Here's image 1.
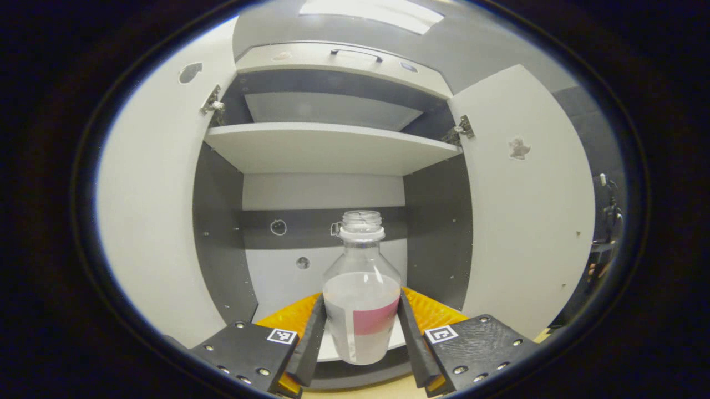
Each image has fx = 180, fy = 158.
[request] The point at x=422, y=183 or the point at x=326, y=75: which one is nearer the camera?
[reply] point at x=326, y=75
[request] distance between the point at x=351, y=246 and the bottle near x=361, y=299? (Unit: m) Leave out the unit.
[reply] 0.043
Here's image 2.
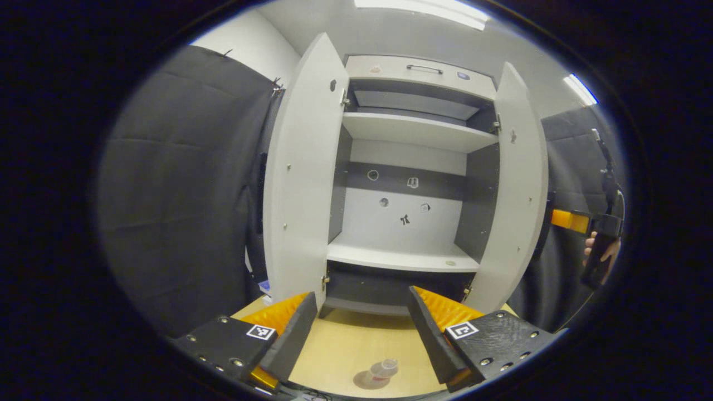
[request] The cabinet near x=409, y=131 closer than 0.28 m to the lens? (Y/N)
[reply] N.
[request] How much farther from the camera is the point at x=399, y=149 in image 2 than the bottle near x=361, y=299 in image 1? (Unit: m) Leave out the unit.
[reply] 0.576
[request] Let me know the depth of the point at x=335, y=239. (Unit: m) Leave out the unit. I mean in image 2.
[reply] 0.628
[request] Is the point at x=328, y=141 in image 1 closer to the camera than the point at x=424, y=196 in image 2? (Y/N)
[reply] Y.
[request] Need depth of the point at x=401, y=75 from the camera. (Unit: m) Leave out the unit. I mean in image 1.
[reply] 0.290
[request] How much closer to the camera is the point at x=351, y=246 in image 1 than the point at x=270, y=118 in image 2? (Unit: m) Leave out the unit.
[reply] 0.830
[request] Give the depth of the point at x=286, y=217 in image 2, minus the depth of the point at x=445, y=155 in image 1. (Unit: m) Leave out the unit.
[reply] -0.095
